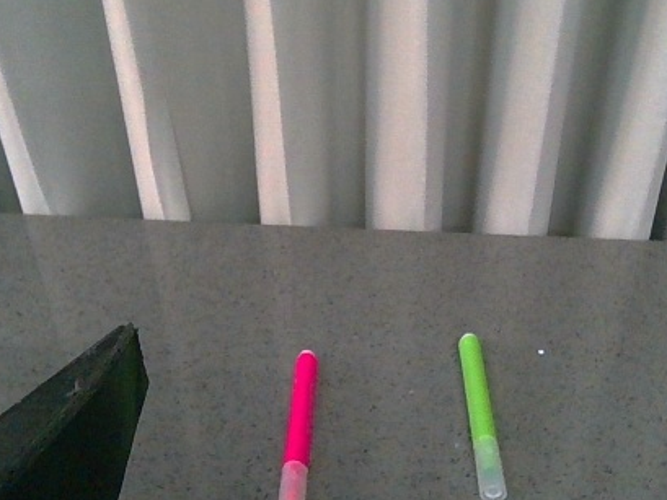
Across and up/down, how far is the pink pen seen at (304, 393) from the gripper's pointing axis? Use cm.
Left: 3.7 centimetres and down: 25.7 centimetres.
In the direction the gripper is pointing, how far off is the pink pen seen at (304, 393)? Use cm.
23.4 centimetres.
